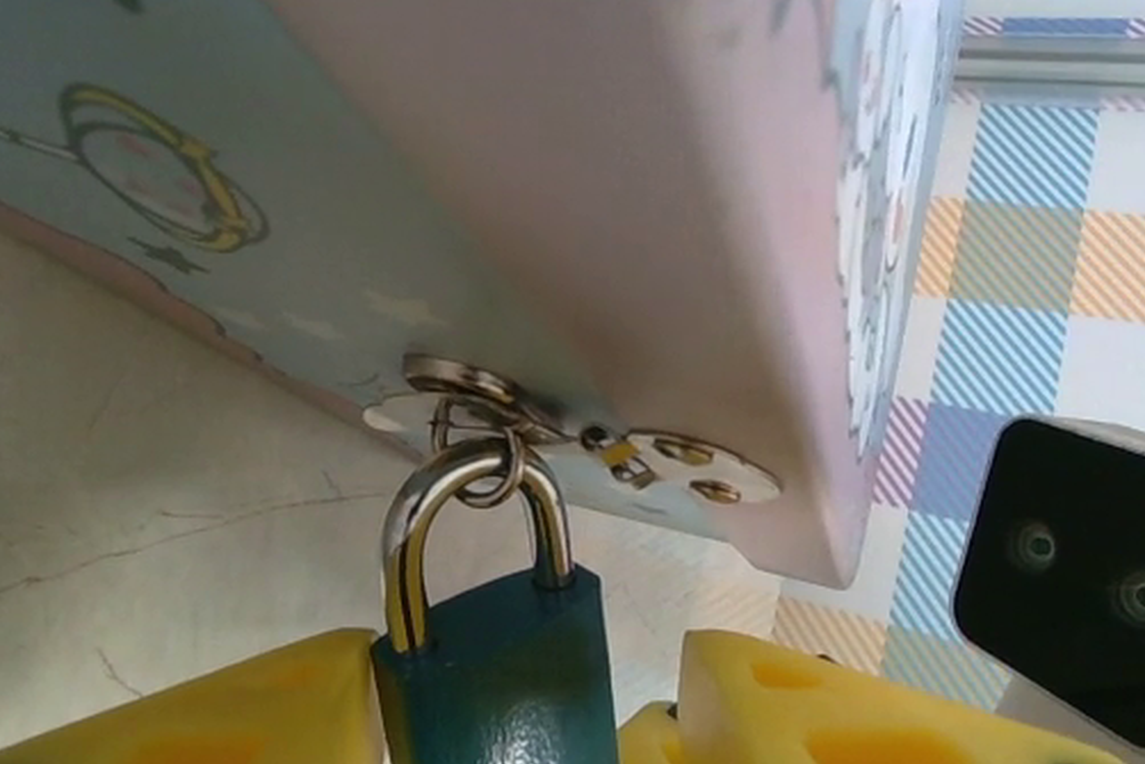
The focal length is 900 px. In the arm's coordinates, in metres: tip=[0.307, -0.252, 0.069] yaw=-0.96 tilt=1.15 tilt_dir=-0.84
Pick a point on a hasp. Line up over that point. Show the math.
Hasp: at (596, 439)
Where the gripper would land: (532, 677)
Gap right in the image: about 0.019 m
Gap up in the image: about 0.020 m
Image right, in the arm's axes = (cos(yaw), sin(yaw)) = (cos(-0.96), sin(-0.96)) = (0.574, -0.819)
Image up, in the arm's axes = (-sin(yaw), cos(yaw)) = (0.819, 0.574)
Move = gap right * image right + gap up * image up = 0.019 * (0.574, -0.819) + 0.020 * (0.819, 0.574) = (0.027, -0.004) m
Goal = tip + move = (0.307, -0.252) + (0.027, -0.004) = (0.334, -0.256) m
Distance to move = sqrt(0.027^2 + (-0.004)^2) = 0.027 m
Lined up before the move (within 0.02 m)? 0.027 >= 0.02, so no
